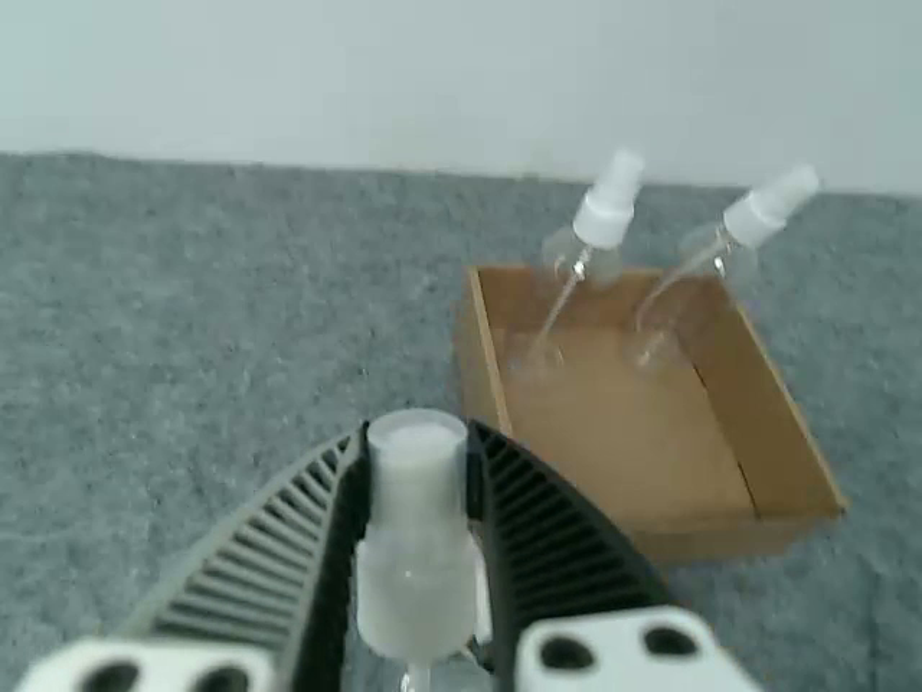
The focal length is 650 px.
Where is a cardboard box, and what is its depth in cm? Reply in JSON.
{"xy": [699, 457], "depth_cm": 39.8}
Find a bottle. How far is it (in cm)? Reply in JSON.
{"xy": [673, 313], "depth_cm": 40.6}
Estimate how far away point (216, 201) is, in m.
0.47
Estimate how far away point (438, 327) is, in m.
0.43
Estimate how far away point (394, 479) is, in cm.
12.4
